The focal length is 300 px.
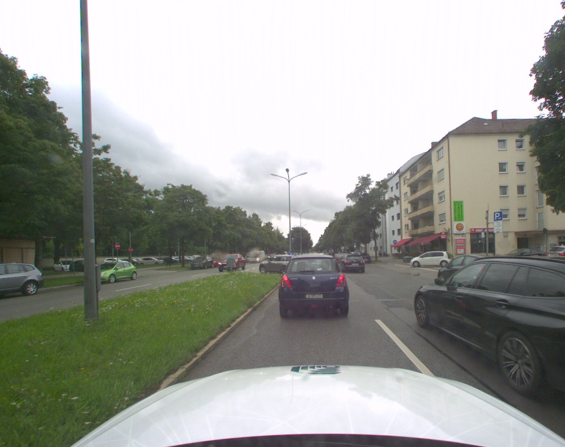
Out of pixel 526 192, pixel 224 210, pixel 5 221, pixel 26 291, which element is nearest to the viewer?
pixel 26 291

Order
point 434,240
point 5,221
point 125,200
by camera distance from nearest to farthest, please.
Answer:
point 5,221, point 125,200, point 434,240

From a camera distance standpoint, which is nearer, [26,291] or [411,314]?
[411,314]

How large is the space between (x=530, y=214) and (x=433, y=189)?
1142 cm

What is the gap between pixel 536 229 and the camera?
32.5 metres

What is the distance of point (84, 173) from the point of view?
5920mm

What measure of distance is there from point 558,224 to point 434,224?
43.0 ft

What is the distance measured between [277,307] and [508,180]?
3742cm

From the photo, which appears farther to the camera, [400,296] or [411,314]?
[400,296]

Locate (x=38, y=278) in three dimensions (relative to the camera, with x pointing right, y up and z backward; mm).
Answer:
(-12238, -2796, -16232)

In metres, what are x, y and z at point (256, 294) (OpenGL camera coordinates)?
(-0.78, -2.20, -9.26)

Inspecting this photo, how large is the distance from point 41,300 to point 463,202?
124 feet

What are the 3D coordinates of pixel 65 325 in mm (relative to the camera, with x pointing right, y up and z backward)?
(-4020, -1913, -5876)

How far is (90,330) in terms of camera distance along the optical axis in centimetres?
530

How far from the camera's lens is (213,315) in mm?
6004

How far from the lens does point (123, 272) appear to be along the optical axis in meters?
22.7

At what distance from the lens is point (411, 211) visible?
157 ft

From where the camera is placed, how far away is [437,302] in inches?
189

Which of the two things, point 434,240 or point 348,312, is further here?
point 434,240

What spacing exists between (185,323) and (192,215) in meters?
35.5

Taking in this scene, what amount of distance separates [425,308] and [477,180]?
116 ft

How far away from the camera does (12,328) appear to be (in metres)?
6.20

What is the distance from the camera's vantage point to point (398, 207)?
54.6 meters
